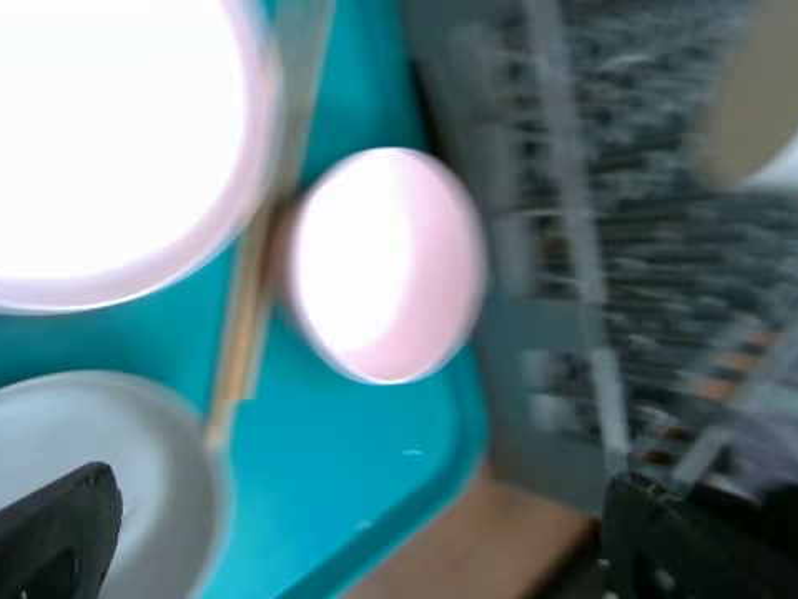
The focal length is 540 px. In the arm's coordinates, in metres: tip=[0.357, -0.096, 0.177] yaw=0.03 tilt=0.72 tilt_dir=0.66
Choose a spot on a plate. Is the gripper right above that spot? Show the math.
Plate: at (72, 418)
Spot straight below the gripper: (129, 352)
Error right in the image ≈ -0.024 m
Error up in the image ≈ -0.026 m
Image right, in the arm's axes = (cos(yaw), sin(yaw)) = (cos(0.03), sin(0.03)) = (1.000, 0.030)
Image up, in the arm's axes = (-sin(yaw), cos(yaw)) = (-0.030, 1.000)
Move = error right * image right + error up * image up = -0.024 * (1.000, 0.030) + (-0.026) * (-0.030, 1.000) = (-0.023, -0.027) m
Target = tip + move = (0.357, -0.096) + (-0.023, -0.027) = (0.334, -0.123) m
Length of the move = sqrt((-0.023)^2 + (-0.027)^2) = 0.035 m
Lined up (within 0.02 m)? 0.035 >= 0.02, so no
